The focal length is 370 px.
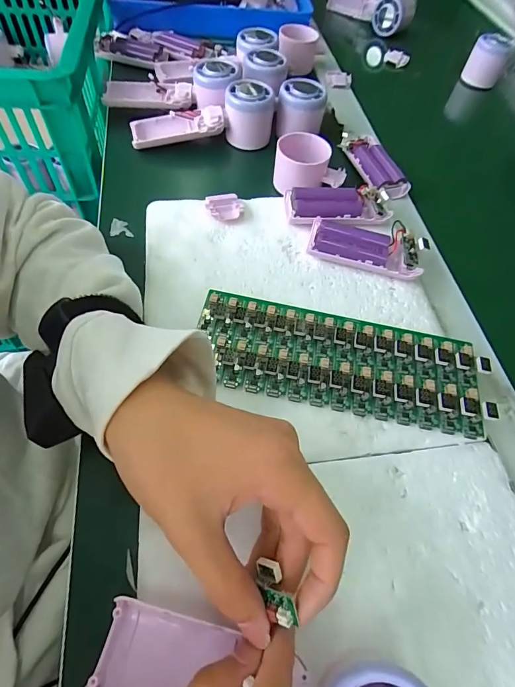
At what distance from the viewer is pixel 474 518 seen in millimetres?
244

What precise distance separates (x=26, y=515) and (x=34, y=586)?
0.173ft

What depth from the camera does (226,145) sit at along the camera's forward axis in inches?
17.91

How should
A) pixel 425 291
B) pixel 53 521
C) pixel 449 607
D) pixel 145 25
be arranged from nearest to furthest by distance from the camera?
1. pixel 449 607
2. pixel 53 521
3. pixel 425 291
4. pixel 145 25

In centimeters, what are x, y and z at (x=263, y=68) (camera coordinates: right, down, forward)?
(0.8, -33.3, 45.2)

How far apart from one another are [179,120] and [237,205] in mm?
167

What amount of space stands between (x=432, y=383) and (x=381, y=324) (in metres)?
0.06

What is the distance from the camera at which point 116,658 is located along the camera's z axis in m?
0.19

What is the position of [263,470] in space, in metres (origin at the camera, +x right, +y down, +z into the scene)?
(0.003, 0.057, 0.168)

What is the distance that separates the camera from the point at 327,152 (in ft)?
1.26

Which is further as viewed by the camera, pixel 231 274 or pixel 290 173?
pixel 290 173

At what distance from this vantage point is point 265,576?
0.19m

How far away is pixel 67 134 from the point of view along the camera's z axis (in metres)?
0.45

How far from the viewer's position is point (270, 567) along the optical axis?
0.19 metres

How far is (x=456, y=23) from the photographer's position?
38.28 inches

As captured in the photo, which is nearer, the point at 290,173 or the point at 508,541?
the point at 508,541

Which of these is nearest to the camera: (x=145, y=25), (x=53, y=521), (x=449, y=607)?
(x=449, y=607)

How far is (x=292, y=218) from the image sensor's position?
1.181ft

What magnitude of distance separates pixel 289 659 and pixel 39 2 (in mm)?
943

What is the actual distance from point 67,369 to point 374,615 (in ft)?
0.73

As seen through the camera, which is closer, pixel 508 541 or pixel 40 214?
pixel 508 541

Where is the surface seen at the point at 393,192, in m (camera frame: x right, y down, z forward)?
(0.151, -0.167, 0.415)

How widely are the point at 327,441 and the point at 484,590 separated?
12.4cm
